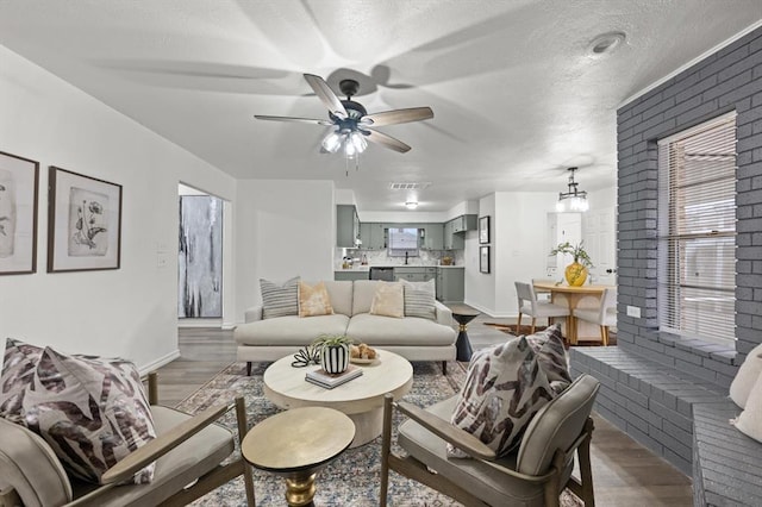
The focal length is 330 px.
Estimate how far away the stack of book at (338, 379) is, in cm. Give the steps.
Edges: (304, 379), (362, 373)
Real size ~ 37.2 cm
Size in the image = sqrt((362 - 304)**2 + (379 - 373)**2) = 58 px
Distance = focal length * real size / size in the image = 330 * 37.2 / 58 = 211.7 cm
